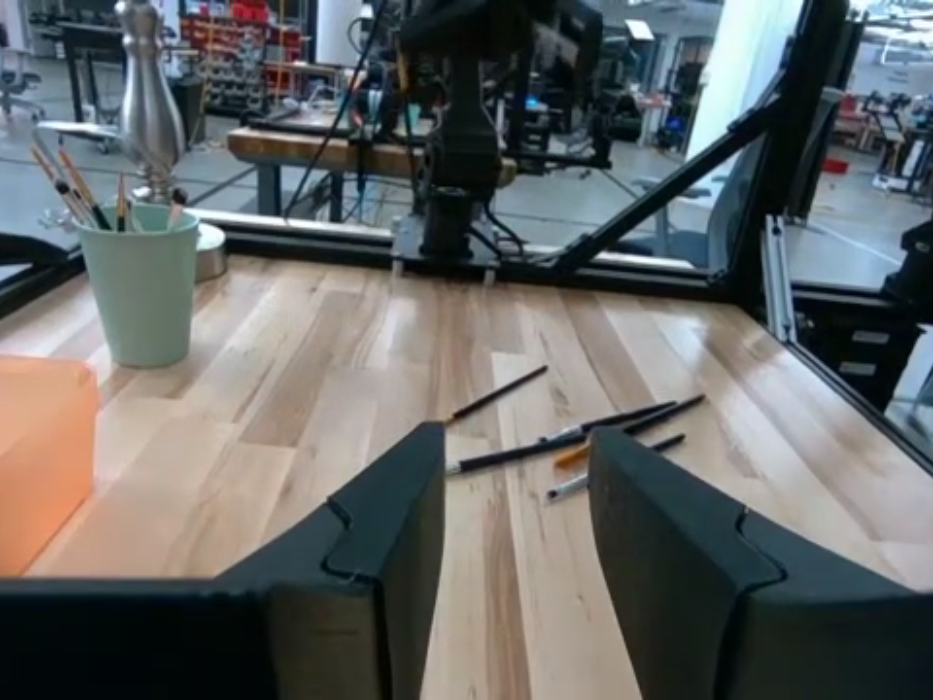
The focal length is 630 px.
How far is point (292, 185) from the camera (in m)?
2.176
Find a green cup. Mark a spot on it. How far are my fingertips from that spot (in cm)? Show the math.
Where the fingertips would meet: pixel (525, 468), depth: about 11.0 cm
Green cup: pixel (140, 261), depth: about 43.4 cm
Forward = object depth - fingertip depth = 43.4 - 11.0 = 32.4 cm
Right of the fingertips: about -23.6 cm
Down from the fingertips: about -8.6 cm
Distance = sqrt(forward^2 + right^2 + down^2) = sqrt(32.4^2 + (-23.6)^2 + (-8.6)^2) = 41.0 cm
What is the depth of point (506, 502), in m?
0.380
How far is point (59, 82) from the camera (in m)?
4.677
